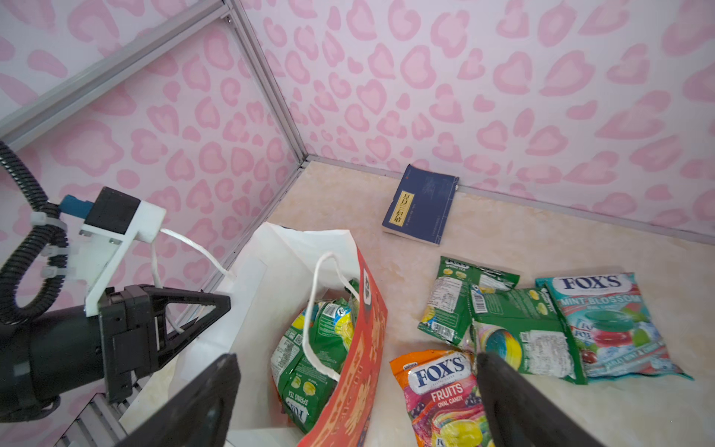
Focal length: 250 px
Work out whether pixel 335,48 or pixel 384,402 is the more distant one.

Pixel 335,48 is further away.

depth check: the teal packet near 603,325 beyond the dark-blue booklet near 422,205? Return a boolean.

False

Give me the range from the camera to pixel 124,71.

The depth is 0.414 m.

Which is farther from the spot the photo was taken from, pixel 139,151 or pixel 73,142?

Pixel 139,151 is deeper.

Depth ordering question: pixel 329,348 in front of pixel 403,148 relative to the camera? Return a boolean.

True

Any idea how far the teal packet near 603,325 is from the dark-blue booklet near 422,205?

~0.347 m

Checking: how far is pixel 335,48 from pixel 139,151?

Approximately 0.434 m.

